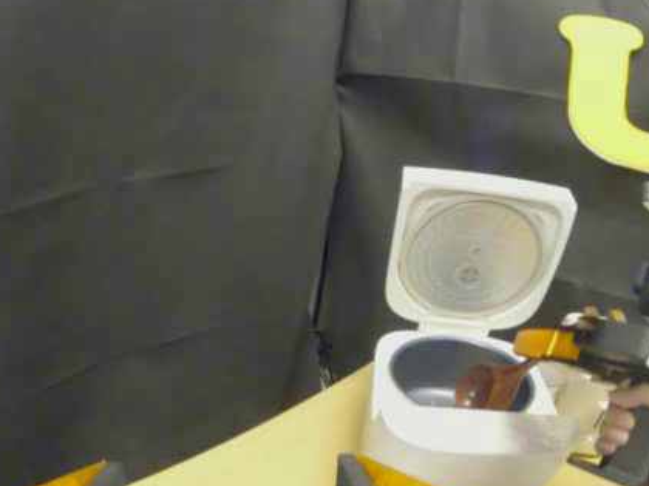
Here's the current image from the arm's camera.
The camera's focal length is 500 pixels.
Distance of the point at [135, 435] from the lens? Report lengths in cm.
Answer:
101.0
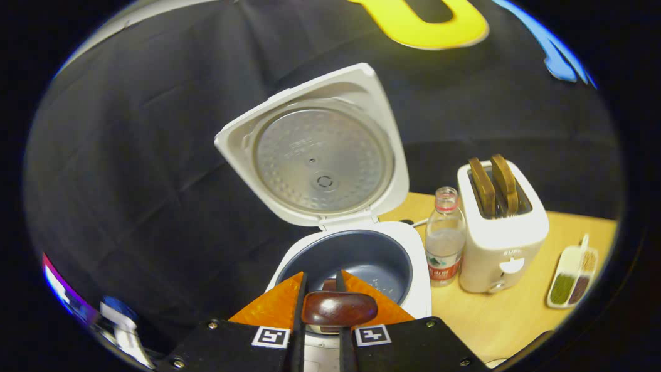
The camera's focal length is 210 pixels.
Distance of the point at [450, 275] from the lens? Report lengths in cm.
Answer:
26.0
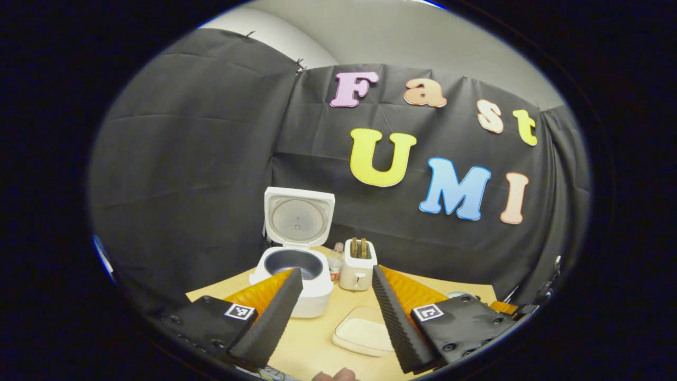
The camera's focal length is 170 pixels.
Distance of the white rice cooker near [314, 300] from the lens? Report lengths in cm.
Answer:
38.4
